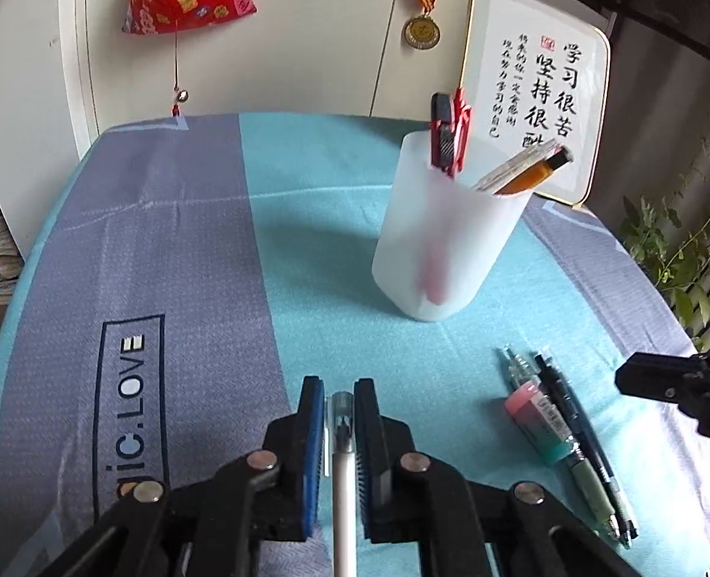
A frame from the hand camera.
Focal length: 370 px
1. What's the camera depth reading for the spot at (188, 130), in inches? Format: JSON
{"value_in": 14.0}
2. Measure how far the spot at (603, 181) and the spot at (413, 515) are from each other. Give it in inches. Format: JSON
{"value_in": 38.6}
3. Compared with the spot at (603, 181), is the spot at (352, 157) closer to the camera? Format: JSON
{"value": true}
4. Is it the spot at (625, 153) or the spot at (413, 515) that's closer to the camera? Format: JSON
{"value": "spot at (413, 515)"}
5. For this image, is the camera closer to the spot at (575, 366) or not, when compared with the spot at (412, 22)? Format: JSON
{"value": true}
6. What's the spatial distance between the spot at (575, 366) and the spot at (412, 22), in inches? Format: JSON
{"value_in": 23.8}
